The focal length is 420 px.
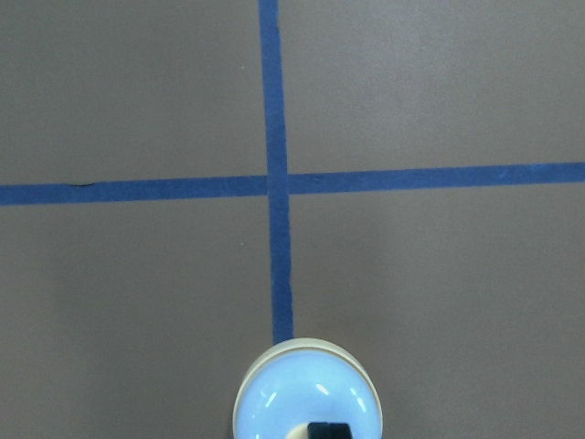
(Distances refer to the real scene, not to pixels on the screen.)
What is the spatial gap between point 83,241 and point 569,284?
0.771ft

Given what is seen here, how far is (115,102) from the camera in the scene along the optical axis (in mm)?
208

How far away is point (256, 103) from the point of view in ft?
0.683

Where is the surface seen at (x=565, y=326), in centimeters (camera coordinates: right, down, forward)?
(13.0, 5.2, 20.1)

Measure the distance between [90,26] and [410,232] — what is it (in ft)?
0.624

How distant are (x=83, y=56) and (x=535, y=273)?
24.6 cm

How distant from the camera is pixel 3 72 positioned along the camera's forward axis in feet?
0.688

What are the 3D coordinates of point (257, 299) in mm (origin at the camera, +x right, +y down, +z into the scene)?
(-17, 39, 200)

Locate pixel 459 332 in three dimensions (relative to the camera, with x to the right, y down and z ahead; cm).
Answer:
(7.9, 5.4, 20.0)

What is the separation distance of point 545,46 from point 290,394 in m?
0.209

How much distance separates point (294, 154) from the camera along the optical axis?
20.7 cm

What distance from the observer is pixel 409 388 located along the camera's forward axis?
0.197m

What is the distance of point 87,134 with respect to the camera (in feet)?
0.678

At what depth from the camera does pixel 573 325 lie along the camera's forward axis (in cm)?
20.1

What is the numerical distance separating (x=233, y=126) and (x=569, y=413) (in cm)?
21.1

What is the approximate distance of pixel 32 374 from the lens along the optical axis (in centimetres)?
19.6

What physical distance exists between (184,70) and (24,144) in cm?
8.6

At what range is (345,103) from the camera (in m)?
0.209
